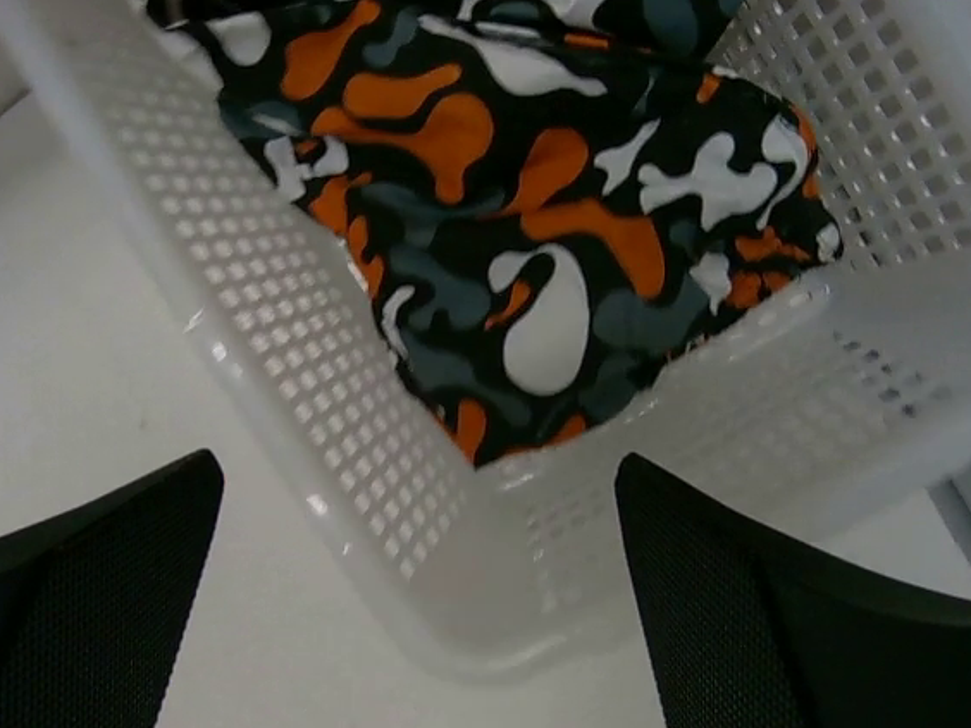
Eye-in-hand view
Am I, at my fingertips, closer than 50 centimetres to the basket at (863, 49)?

Yes

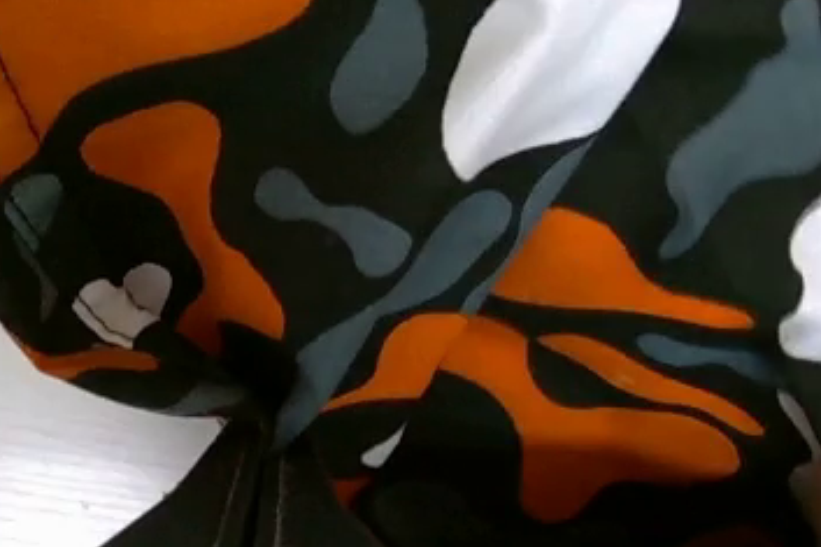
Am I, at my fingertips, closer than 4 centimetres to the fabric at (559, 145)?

No

